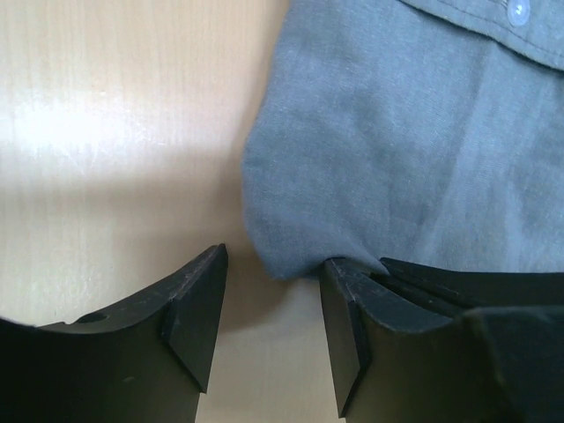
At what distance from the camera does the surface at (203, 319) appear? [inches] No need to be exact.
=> Estimated at 4 in.
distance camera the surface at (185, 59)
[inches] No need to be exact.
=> Estimated at 5 in.
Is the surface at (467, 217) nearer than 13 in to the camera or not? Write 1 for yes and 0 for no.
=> 1
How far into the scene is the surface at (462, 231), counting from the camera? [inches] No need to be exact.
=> Roughly 6 in.
